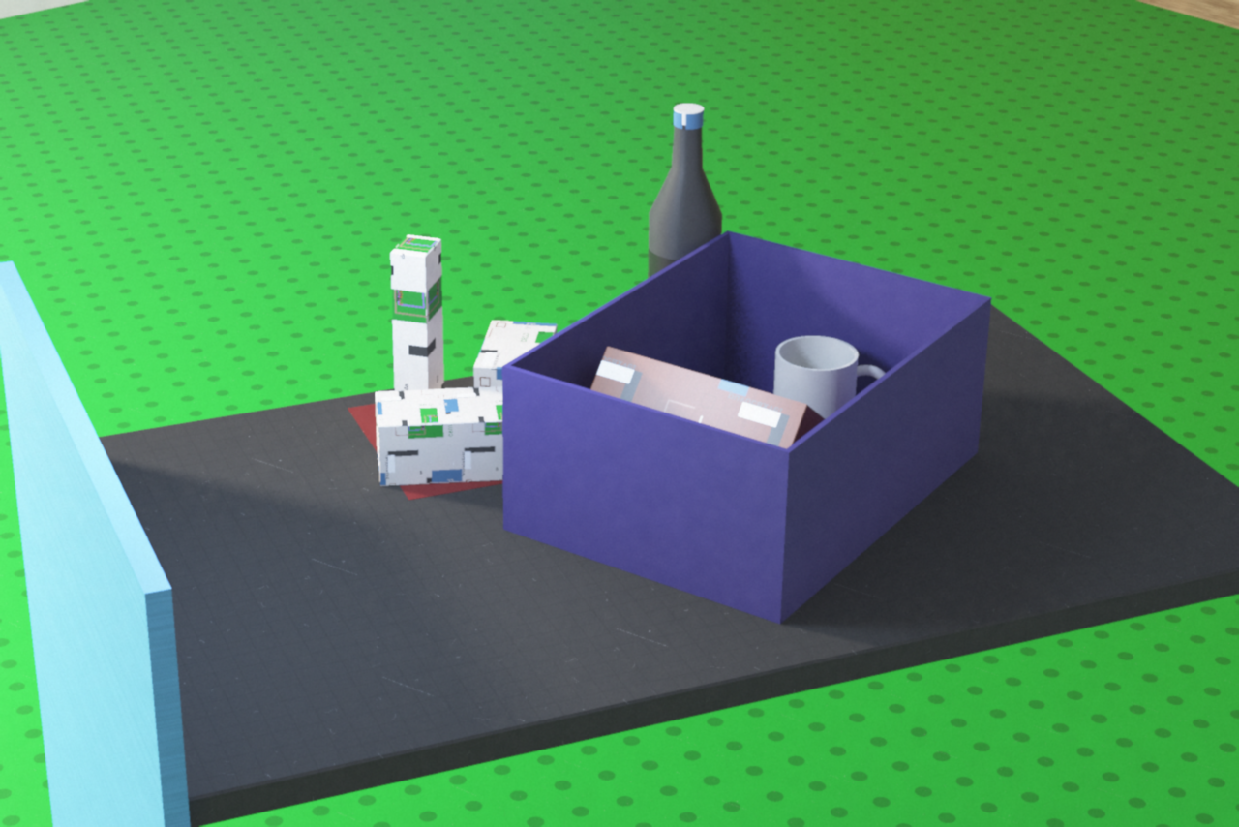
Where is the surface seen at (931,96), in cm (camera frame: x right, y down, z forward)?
(70.3, -71.3, 541.0)

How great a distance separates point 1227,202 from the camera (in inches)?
190.82

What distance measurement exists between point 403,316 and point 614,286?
81.37 inches

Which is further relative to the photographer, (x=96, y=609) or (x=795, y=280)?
(x=795, y=280)

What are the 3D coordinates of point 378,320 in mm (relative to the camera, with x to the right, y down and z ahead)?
(-428, -166, 4274)

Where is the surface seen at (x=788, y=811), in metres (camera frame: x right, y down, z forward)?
(0.209, 0.492, 2.974)

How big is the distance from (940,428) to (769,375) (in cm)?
26.0

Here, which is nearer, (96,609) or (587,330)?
(96,609)

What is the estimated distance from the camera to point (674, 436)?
2.107 meters

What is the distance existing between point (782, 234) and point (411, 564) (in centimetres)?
255.3

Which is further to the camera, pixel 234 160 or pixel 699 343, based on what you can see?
pixel 234 160

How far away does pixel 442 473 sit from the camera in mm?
2339

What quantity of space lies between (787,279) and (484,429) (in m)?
0.367

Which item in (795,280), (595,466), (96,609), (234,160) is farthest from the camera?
(234,160)

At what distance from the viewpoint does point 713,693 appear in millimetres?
2036

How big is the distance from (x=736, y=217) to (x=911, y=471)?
2.492 meters

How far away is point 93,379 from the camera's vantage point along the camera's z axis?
13.259ft

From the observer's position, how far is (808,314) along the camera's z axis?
246.6 centimetres

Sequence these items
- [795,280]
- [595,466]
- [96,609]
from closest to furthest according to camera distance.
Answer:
[96,609], [595,466], [795,280]

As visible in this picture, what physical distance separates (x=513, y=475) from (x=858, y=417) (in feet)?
1.074

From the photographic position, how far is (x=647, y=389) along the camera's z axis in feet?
7.357

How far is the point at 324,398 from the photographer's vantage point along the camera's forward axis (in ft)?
13.085

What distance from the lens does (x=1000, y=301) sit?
438.7 centimetres
